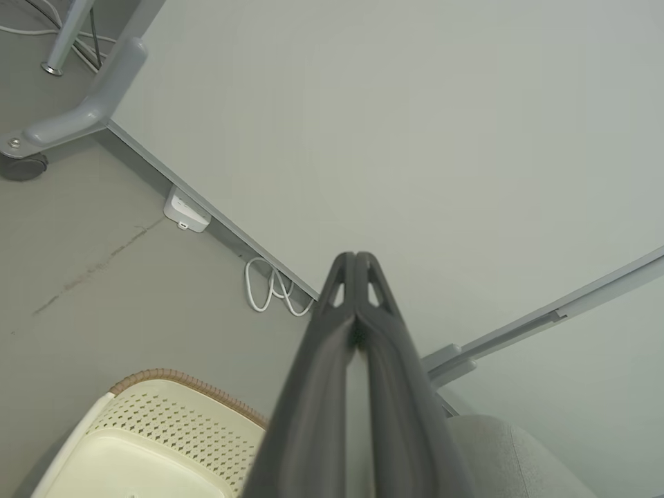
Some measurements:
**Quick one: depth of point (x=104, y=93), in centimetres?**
63.8 centimetres

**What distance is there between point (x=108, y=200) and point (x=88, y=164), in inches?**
3.4 inches

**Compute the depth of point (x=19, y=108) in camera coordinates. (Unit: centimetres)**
64.4 centimetres

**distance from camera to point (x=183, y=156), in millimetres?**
702 millimetres

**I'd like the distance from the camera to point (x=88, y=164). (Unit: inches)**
27.1 inches

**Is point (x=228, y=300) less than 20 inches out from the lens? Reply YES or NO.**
NO

